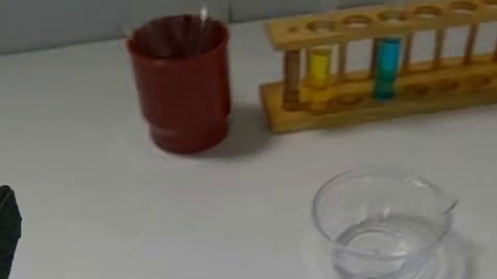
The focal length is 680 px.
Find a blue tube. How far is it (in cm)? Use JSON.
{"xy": [388, 45], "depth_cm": 54.2}
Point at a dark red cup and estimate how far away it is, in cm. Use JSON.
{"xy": [175, 45], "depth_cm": 55.9}
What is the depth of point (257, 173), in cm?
53.2
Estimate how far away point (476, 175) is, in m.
0.51
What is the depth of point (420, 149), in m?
0.54
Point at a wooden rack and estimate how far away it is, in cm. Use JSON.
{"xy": [458, 78], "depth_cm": 58.1}
